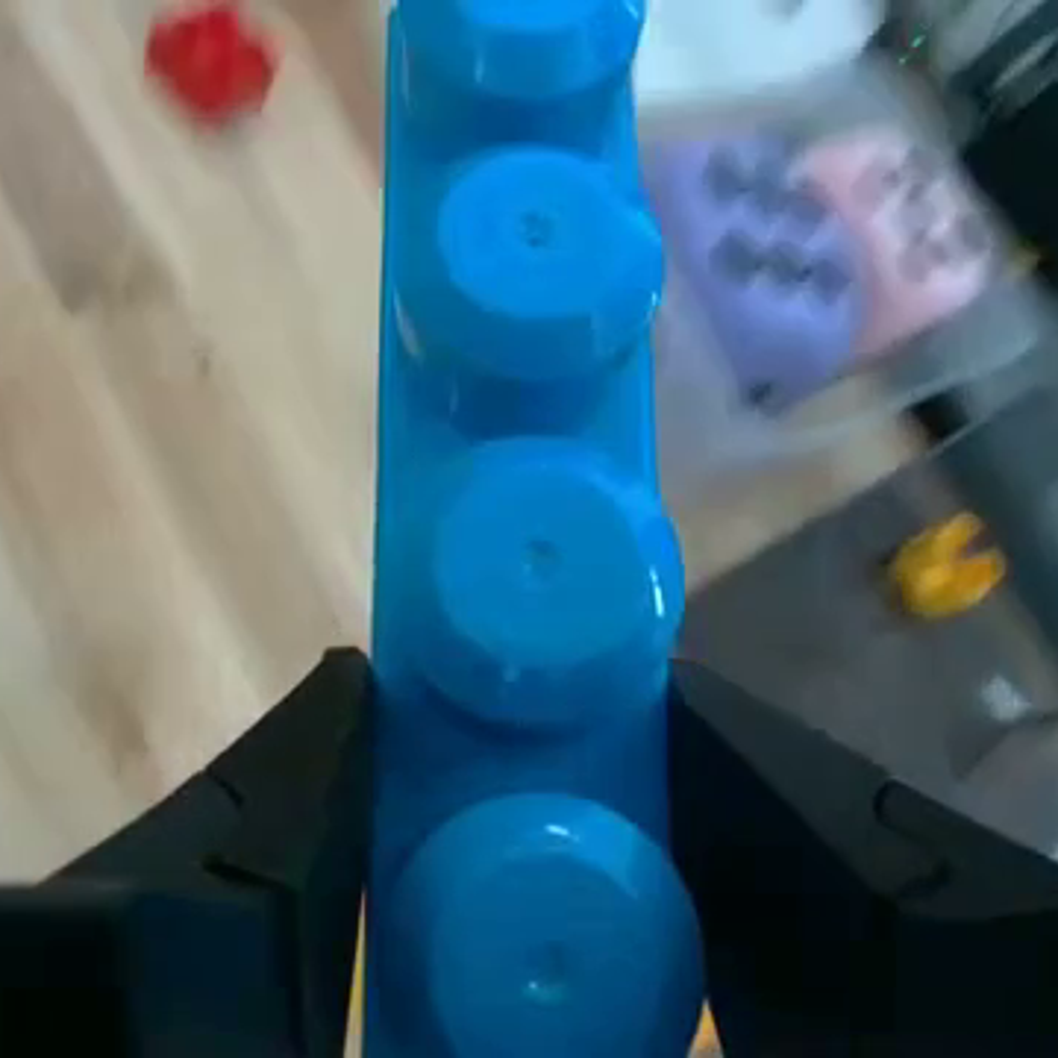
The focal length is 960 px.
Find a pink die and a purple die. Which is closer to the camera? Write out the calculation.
Pink die: at (891, 189), depth ≈ 36.2 cm
Purple die: at (762, 251), depth ≈ 30.7 cm
Compare the depths: 30.7 < 36.2
Closer to the camera: purple die
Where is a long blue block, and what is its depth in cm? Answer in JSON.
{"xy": [533, 938], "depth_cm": 7.2}
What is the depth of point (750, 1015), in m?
0.079
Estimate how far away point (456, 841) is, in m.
0.076
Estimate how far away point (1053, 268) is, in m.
2.498
